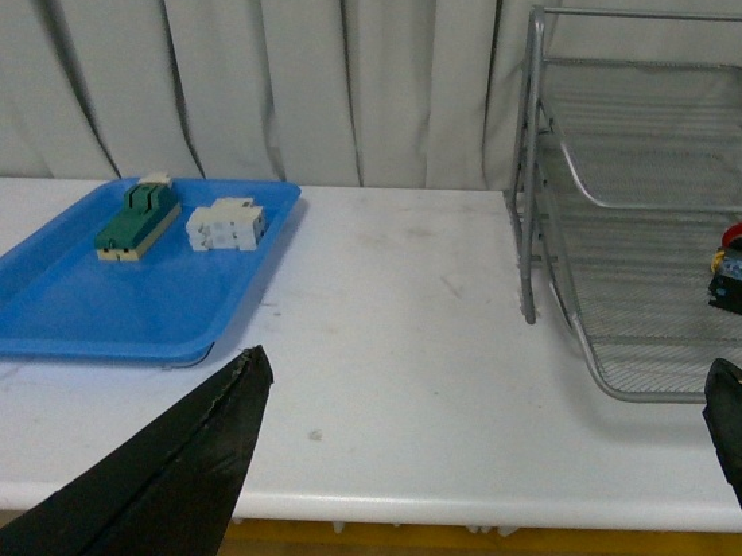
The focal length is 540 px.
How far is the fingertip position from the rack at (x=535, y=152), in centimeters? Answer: The gap is 43.3 centimeters.
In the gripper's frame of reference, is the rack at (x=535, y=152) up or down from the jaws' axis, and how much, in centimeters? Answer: You'd move 11.4 centimeters down.
